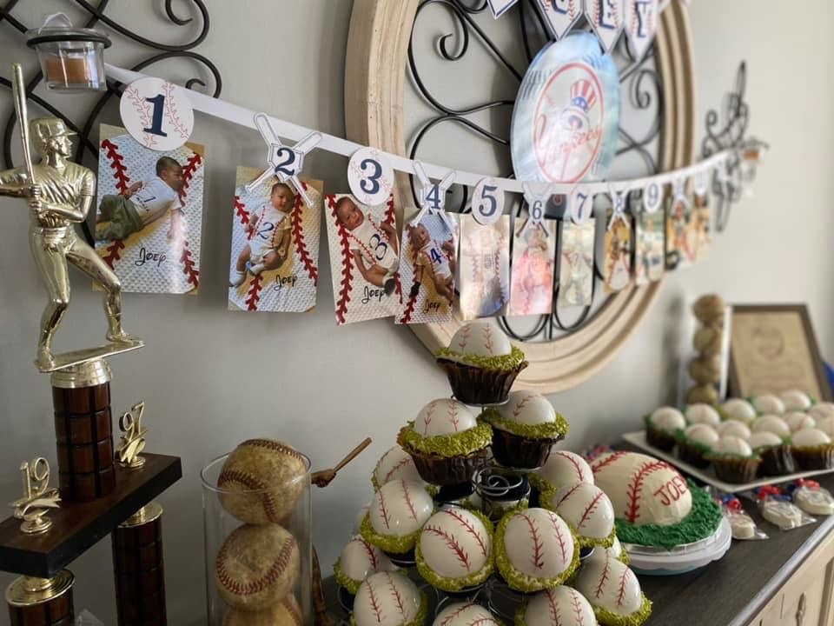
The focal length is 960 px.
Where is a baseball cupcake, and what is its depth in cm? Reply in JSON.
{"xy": [446, 442], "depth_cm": 91.6}
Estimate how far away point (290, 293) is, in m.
1.01
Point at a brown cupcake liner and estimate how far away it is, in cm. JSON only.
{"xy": [479, 382], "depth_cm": 96.0}
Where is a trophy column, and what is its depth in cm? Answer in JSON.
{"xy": [84, 430], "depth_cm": 81.1}
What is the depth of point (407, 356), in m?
1.18
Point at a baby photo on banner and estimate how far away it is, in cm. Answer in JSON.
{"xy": [150, 213], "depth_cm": 90.6}
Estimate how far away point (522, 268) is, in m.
1.28
